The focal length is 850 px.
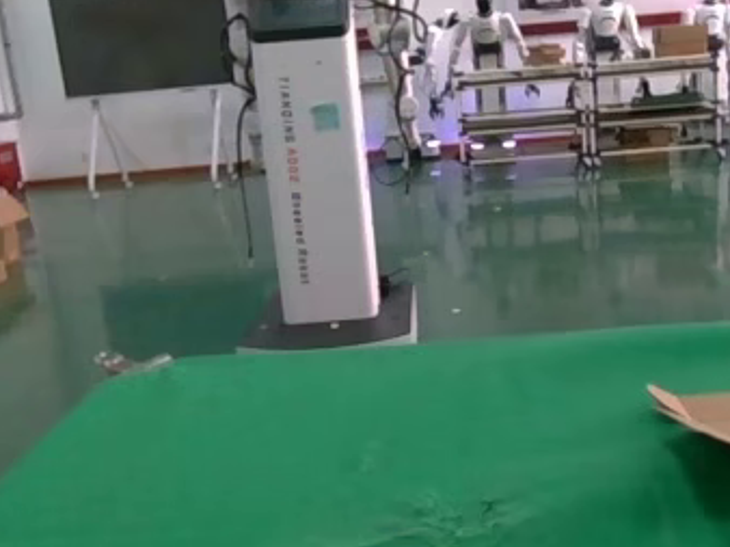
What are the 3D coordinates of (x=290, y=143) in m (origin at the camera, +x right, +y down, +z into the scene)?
(-0.237, -0.417, 2.768)

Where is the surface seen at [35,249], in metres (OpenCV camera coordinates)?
(-1.985, -0.142, 5.255)

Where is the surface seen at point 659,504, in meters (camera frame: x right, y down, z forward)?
(0.201, 0.158, 0.563)

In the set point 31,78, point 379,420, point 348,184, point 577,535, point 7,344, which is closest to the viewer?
point 577,535

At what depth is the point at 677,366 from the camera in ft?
2.597

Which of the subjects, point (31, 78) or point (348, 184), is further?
point (31, 78)

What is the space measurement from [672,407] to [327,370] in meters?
0.348

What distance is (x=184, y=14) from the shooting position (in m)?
6.697

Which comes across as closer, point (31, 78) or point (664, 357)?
point (664, 357)

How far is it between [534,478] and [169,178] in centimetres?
685.2

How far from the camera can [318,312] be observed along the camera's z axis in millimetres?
2952

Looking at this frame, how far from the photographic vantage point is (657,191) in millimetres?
4939

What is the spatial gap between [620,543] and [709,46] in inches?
235.94

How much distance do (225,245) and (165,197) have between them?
5.124 ft

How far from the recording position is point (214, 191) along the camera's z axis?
6.377m

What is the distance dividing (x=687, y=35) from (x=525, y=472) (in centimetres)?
593.0

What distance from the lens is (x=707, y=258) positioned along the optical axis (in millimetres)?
3712

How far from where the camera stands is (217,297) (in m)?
4.109

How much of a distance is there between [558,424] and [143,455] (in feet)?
1.144

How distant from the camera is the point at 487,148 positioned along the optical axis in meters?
6.204

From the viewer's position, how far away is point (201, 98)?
697.6 cm

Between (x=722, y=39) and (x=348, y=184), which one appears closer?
(x=348, y=184)

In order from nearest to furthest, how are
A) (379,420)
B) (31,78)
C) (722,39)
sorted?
(379,420) → (722,39) → (31,78)
